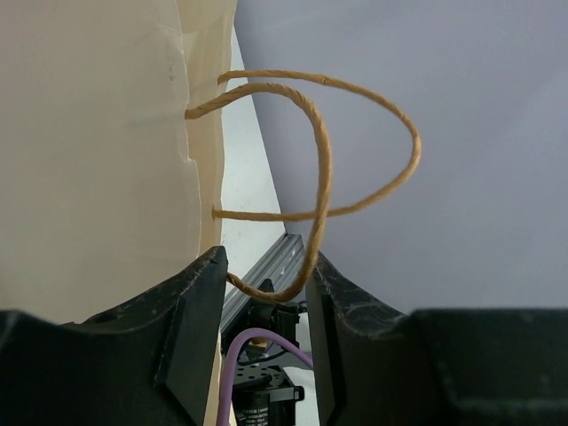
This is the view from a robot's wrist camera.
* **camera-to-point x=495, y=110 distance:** 24.8 inches.
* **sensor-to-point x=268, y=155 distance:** 34.4 inches.
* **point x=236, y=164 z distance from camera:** 28.2 inches.
